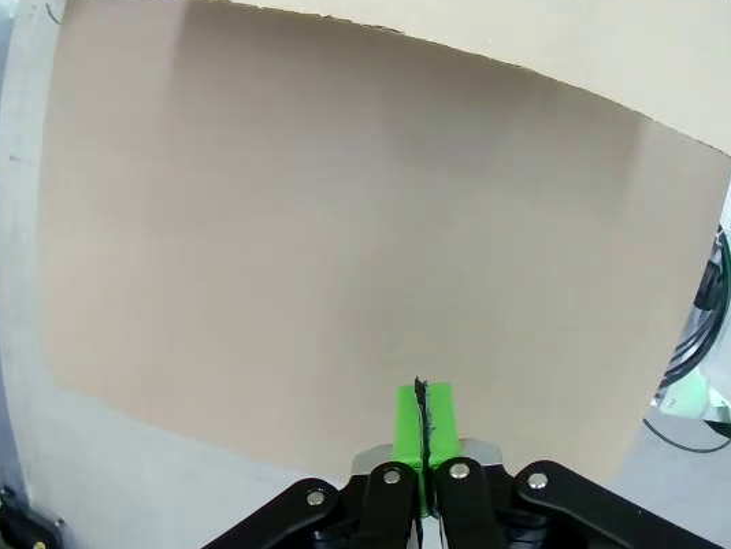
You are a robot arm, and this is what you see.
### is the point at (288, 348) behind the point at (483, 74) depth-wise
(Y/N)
Y

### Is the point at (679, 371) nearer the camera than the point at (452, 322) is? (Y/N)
N

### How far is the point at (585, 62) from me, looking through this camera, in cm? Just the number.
19.0

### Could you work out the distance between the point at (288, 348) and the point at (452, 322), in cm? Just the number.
13.8

